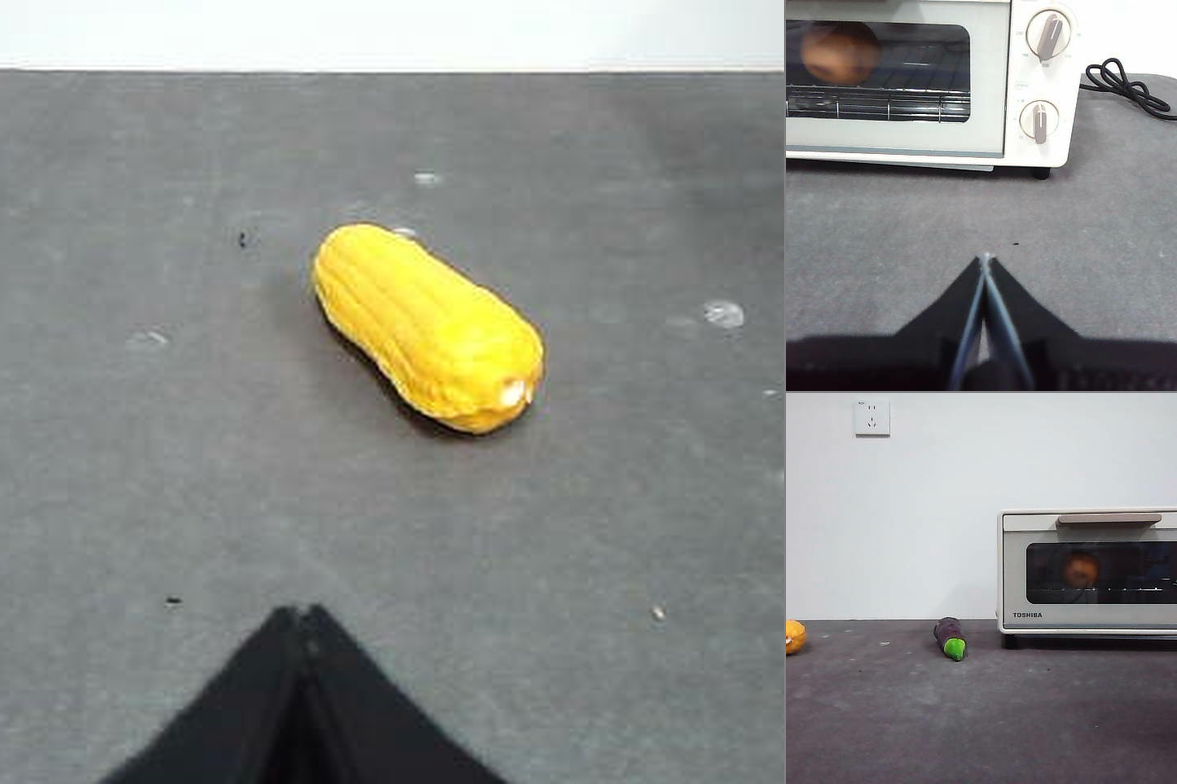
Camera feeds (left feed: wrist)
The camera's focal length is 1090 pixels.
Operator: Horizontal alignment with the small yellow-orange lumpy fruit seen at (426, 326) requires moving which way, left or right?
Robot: Right
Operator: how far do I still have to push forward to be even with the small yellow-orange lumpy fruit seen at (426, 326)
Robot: About 25.1 cm
